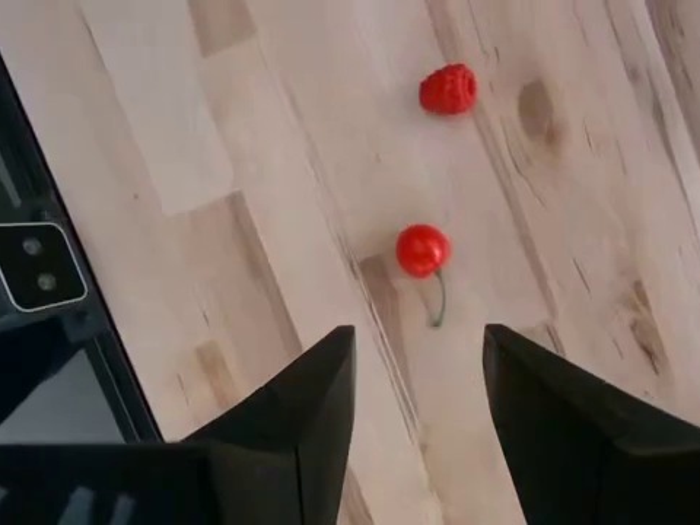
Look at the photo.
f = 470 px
[INFO] the stem at column 441, row 299 z distance from camera: 243 mm.
[INFO] the point at column 584, row 439 camera distance: 61 mm.
[INFO] the red raspberry at column 448, row 88 camera depth: 214 mm.
[INFO] the point at column 225, row 251 observed depth: 255 mm.
[INFO] depth reading for the point at column 438, row 387: 248 mm.
[INFO] the point at column 219, row 317 distance from lens: 259 mm.
[INFO] range to the point at column 499, row 309: 240 mm.
